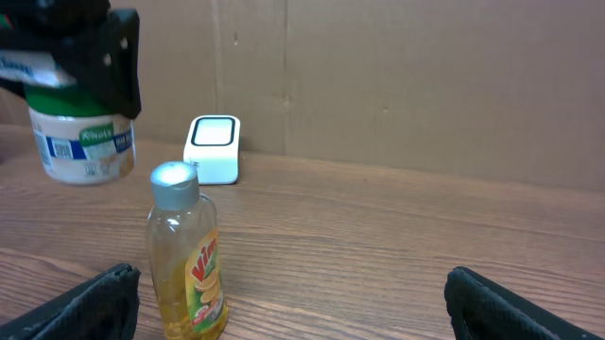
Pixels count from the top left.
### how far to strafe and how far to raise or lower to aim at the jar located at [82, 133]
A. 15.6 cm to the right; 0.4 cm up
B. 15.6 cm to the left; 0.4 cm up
B

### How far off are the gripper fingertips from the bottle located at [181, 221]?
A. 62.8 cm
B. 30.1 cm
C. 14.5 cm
C

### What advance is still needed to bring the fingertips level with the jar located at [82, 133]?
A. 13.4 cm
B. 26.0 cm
A

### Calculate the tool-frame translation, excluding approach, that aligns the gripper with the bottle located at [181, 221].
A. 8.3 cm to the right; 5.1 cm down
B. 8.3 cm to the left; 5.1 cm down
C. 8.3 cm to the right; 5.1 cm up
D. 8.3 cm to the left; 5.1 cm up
B

